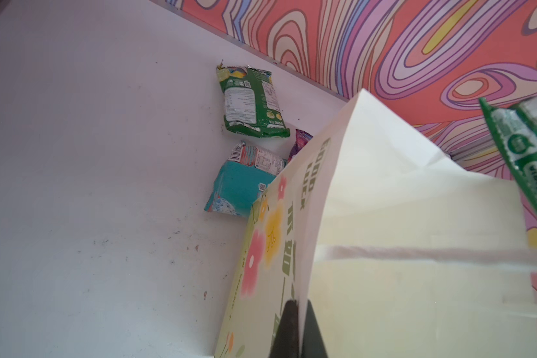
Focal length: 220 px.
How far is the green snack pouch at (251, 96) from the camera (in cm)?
42.5
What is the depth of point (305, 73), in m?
0.578
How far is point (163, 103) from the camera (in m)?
0.362
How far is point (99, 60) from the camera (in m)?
0.335
